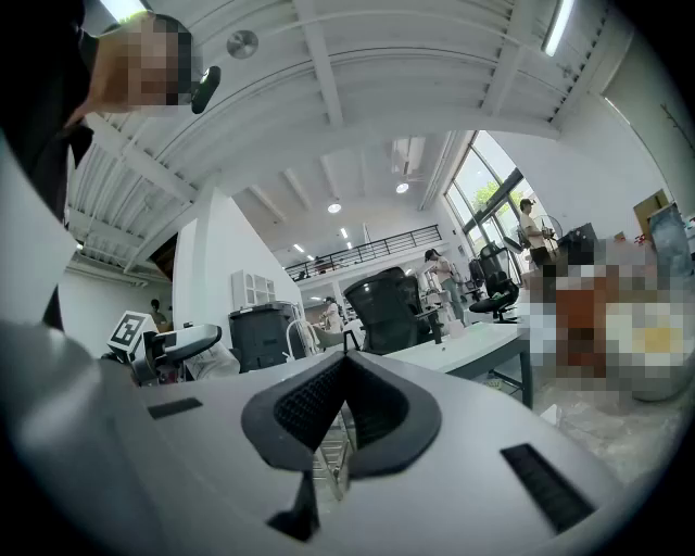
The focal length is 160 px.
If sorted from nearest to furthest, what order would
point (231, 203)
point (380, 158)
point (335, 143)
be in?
point (335, 143), point (231, 203), point (380, 158)

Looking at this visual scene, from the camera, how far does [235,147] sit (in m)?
1.24

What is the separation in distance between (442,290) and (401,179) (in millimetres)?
5066

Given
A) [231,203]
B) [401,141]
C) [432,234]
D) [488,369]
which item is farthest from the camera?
[432,234]

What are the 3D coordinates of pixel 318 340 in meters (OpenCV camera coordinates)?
(-0.293, 0.672, 1.597)

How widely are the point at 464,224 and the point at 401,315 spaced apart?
6005 millimetres

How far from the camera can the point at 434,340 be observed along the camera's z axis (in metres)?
0.85

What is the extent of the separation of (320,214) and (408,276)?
5.72 m

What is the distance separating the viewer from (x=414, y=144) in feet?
13.26

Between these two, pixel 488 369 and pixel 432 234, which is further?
pixel 432 234

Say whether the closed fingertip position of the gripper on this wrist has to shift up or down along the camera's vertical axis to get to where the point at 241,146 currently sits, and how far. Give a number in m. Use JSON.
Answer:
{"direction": "up", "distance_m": 1.372}

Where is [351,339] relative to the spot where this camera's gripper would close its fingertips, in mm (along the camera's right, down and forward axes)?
(47, 624, 1545)

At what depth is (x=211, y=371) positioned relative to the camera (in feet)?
0.53

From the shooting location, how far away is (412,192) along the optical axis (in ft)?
20.56

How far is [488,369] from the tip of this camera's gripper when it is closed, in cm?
77.6

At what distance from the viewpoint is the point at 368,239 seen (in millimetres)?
6449

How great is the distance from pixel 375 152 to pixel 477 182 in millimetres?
3290

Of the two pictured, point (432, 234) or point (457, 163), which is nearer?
point (457, 163)

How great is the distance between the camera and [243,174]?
1446 mm

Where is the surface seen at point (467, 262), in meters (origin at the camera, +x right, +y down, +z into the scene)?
(4.248, -0.442, 5.057)

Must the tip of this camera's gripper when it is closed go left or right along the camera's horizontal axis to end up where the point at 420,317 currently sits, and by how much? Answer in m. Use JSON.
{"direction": "right", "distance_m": 0.474}

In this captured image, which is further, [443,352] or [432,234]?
[432,234]

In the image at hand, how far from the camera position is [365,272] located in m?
6.30

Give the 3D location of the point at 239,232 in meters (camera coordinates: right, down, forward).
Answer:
(-2.227, -0.863, 2.984)

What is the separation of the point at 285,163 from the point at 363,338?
199.3 centimetres

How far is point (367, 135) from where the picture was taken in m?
1.30

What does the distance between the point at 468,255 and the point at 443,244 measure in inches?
47.56
